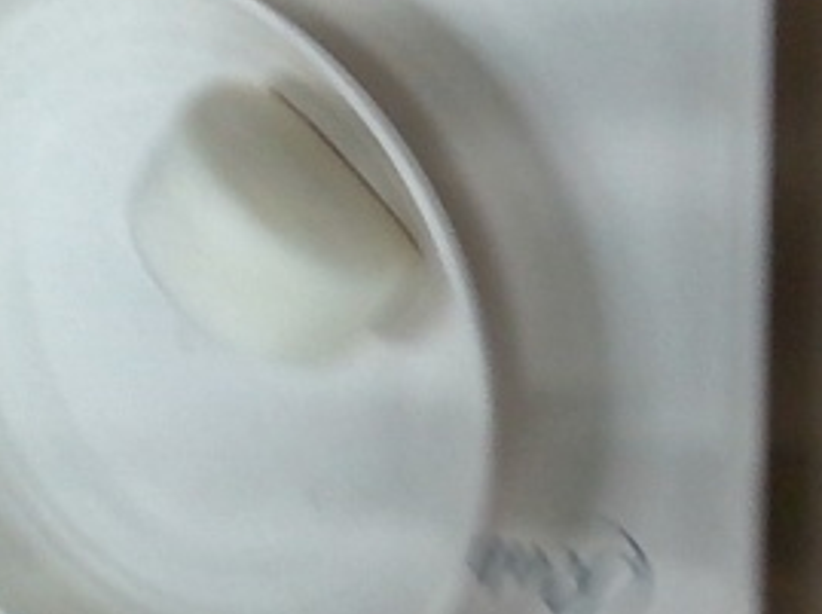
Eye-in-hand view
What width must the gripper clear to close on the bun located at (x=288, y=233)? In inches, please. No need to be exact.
roughly 3 inches
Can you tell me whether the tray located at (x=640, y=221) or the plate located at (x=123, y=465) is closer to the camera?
the tray
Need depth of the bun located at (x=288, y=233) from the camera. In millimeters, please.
roughly 276 millimeters
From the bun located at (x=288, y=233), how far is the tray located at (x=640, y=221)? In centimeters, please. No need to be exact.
roughly 8 centimeters
